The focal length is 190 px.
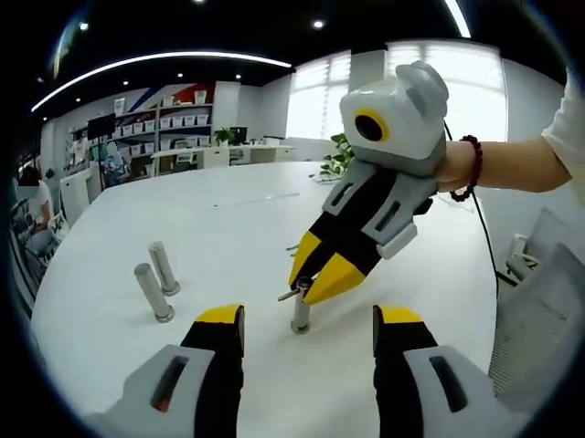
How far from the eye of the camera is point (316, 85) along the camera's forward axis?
10.411 ft

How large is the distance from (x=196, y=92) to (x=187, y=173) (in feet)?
15.095

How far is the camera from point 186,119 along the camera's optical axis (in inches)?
141.50

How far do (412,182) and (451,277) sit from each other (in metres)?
0.245

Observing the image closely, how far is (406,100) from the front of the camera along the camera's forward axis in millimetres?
88

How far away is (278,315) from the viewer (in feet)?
0.610

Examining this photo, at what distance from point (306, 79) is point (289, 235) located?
4299 millimetres

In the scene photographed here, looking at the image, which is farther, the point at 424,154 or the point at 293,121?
the point at 293,121

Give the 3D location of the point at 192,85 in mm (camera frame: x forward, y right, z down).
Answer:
(3400, -2918, -3535)

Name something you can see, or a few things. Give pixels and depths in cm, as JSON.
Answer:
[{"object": "cotter pin", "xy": [287, 297], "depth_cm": 15.1}, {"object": "upright metal pin", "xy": [301, 312], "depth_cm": 15.8}]

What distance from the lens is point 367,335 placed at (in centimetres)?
16.7

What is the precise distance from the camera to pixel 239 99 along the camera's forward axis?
4327mm

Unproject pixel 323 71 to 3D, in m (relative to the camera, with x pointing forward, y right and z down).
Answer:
(2.960, 0.341, -2.977)

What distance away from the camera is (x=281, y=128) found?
13.897 ft

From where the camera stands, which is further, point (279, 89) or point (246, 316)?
point (279, 89)

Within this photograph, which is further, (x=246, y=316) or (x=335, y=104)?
(x=335, y=104)

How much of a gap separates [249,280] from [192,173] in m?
0.770

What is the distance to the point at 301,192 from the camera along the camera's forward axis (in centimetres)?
59.2
